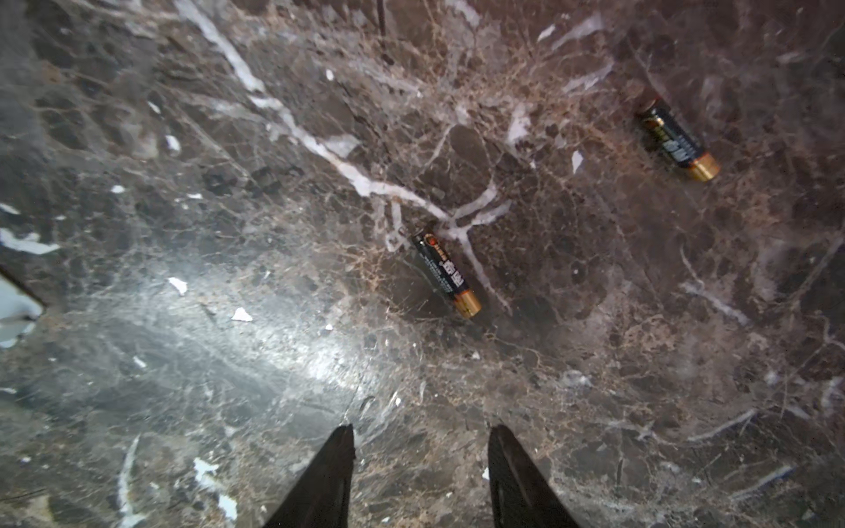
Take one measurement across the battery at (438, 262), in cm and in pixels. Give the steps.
Real size ~ 4.2 cm
Endpoints: (418, 233), (474, 315)
Size in pixels = sqrt((474 - 418)**2 + (315 - 233)**2) = 99 px
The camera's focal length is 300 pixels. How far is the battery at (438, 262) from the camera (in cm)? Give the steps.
Depth = focal length * real size / size in pixels = 300 * 4.2 / 99 = 12.7 cm
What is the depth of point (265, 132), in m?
0.119
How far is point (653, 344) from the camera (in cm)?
15.7
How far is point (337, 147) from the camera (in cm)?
12.3
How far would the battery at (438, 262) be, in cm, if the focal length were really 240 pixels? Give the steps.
Depth = focal length * real size / size in pixels = 240 * 4.2 / 99 = 10.2 cm
